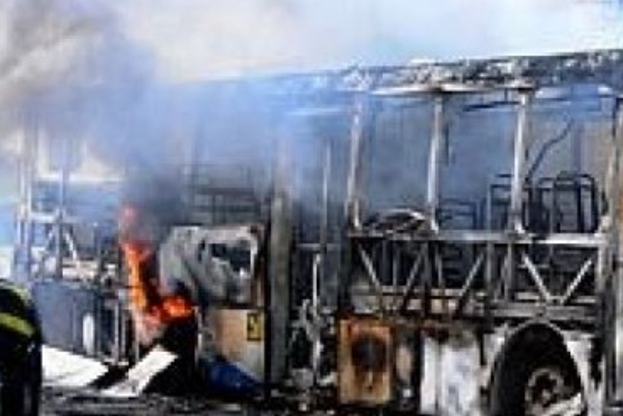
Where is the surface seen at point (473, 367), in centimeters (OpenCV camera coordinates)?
(119, 118, 1235)

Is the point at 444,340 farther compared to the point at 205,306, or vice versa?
the point at 205,306

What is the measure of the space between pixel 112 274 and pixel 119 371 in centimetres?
100

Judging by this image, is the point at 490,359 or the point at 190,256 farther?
the point at 190,256

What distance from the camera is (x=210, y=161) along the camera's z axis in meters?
15.1

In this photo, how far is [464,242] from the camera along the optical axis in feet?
41.6

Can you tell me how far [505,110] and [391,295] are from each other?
171 centimetres

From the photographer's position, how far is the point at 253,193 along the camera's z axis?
14.6 metres

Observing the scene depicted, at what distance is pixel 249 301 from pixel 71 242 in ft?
11.4

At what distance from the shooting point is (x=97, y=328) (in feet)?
54.9

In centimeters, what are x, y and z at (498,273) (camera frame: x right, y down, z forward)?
(138, 48, 1231)

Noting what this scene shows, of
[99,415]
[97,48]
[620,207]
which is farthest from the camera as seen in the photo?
[97,48]

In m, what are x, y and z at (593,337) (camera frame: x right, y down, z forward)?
(1.94, 0.89, 11.46)

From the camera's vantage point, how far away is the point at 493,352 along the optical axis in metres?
12.2

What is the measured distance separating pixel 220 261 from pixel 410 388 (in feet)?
8.61

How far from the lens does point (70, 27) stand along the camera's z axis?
51.8 feet

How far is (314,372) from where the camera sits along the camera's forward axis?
45.5 ft

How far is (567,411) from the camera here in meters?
11.6

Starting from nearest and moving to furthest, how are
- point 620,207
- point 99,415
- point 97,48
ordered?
point 620,207 < point 99,415 < point 97,48

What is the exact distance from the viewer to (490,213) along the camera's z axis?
1292cm

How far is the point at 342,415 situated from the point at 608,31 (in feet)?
29.2

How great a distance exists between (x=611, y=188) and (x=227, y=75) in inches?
221

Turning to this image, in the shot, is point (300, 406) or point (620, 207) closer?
point (620, 207)
